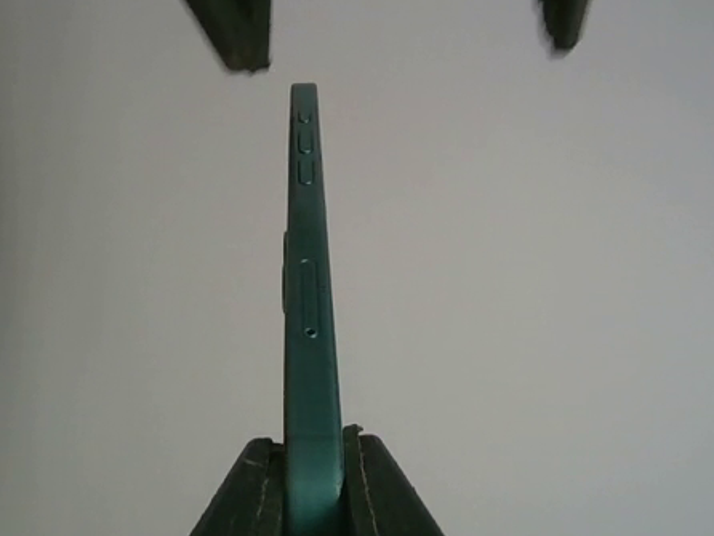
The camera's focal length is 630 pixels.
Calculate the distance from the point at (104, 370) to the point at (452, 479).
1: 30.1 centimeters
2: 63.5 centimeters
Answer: 1: 30.1 centimeters
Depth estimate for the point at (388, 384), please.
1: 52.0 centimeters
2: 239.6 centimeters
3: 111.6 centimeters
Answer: 1: 52.0 centimeters
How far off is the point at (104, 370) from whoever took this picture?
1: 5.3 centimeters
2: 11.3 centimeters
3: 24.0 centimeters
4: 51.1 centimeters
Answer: 4: 51.1 centimeters
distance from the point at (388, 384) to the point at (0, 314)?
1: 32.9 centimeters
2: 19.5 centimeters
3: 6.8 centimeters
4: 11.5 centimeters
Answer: 1: 32.9 centimeters
